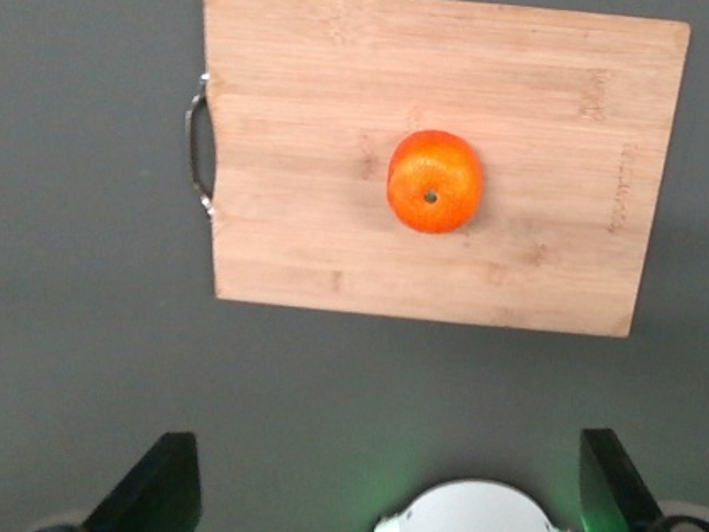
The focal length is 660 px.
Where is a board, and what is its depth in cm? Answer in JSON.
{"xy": [324, 76], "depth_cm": 45.8}
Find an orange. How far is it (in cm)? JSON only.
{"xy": [433, 177], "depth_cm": 42.2}
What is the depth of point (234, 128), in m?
0.474
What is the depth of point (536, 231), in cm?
48.9
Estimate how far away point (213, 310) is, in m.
0.535
